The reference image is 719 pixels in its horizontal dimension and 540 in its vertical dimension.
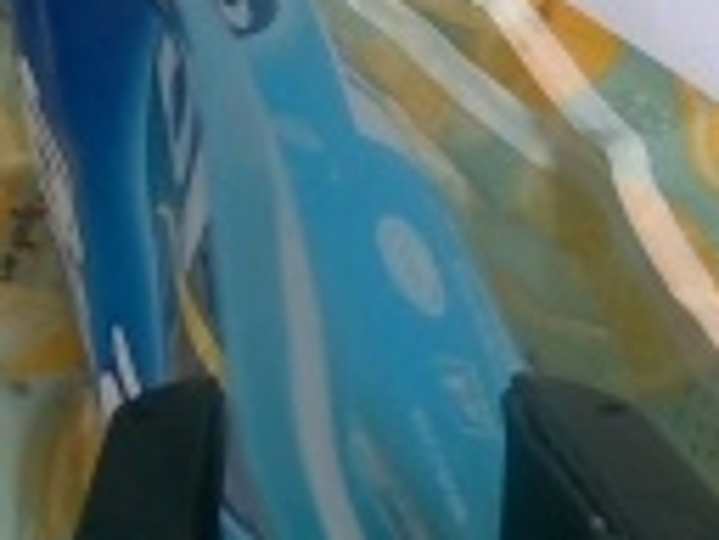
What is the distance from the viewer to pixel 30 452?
0.224 meters

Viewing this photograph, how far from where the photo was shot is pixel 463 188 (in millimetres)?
237

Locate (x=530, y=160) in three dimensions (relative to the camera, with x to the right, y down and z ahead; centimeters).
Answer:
(3.0, -1.9, 22.6)

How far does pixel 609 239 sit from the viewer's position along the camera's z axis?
0.210 meters

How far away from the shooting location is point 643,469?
0.287 ft

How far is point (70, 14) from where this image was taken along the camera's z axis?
5.60 inches

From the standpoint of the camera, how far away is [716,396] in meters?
0.196

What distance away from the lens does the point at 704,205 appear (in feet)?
0.673

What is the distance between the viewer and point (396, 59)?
0.241m

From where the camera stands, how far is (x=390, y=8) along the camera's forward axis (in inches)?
9.53
